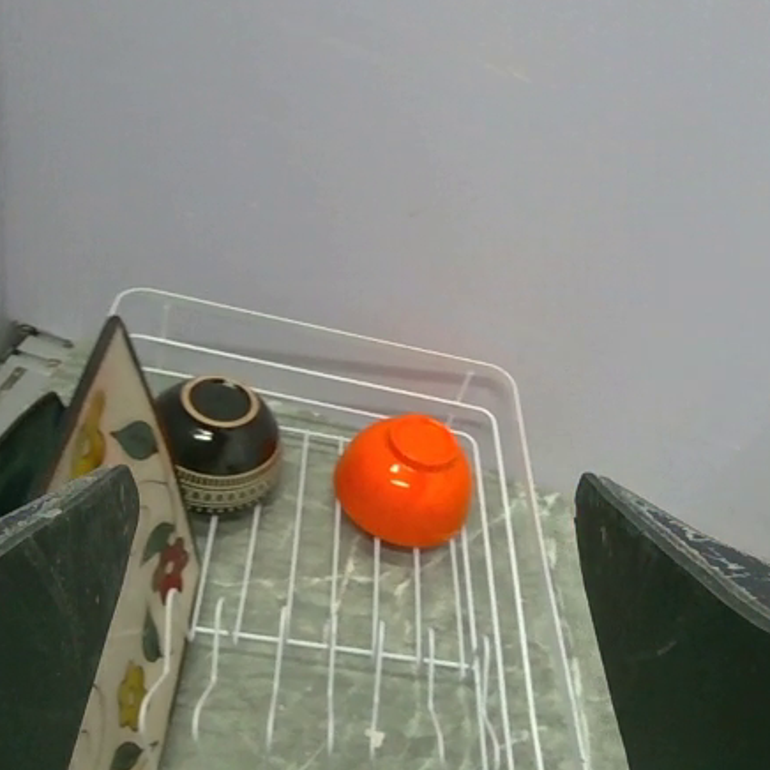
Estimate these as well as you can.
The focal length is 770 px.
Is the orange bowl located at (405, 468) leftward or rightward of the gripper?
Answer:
Right.
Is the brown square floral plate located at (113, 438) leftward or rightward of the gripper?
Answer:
Left.
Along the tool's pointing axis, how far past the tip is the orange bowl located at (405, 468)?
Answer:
About 0.23 m.
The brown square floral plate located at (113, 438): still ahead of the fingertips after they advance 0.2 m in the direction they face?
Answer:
No.
